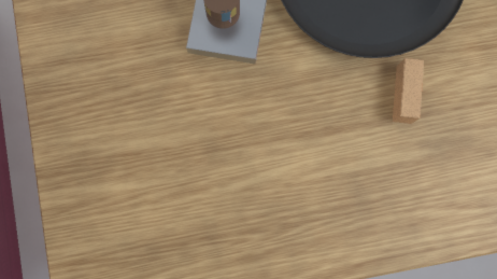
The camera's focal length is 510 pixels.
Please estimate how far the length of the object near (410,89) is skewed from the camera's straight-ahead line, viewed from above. 4 degrees
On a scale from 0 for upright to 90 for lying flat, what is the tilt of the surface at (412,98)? 90 degrees
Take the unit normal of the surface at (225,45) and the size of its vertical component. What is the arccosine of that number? 0 degrees
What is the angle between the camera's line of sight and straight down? 10 degrees
